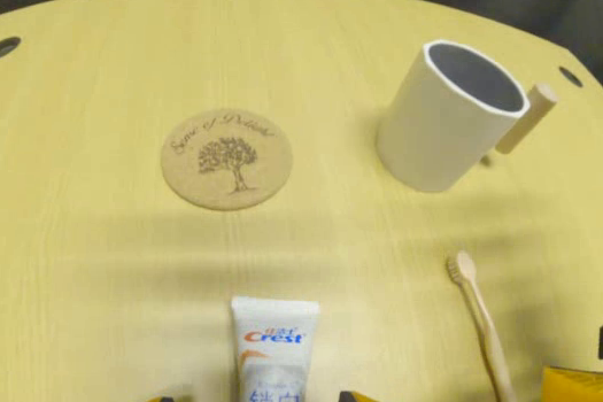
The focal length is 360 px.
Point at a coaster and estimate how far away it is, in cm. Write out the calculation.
Location: (227, 152)
Opposite edges: (161, 159), (292, 159)
Size in pixels = 292 - 161 = 131 px
Real size ≈ 10.4 cm
Depth = focal length * real size / size in pixels = 360 * 10.4 / 131 = 28.6 cm
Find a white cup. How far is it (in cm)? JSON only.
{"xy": [457, 108], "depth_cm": 20.1}
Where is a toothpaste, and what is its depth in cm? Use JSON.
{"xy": [273, 321], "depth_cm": 21.1}
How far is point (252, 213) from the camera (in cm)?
25.7
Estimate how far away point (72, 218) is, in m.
0.237
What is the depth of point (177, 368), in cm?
19.8
